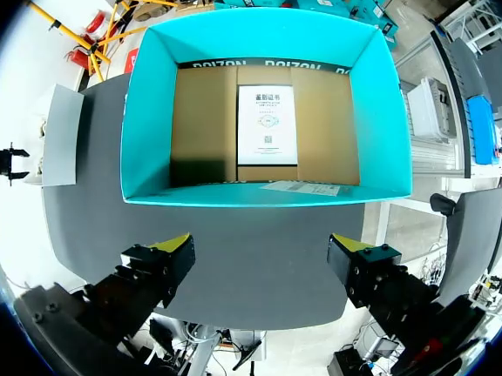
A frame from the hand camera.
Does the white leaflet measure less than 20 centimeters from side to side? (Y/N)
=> Y
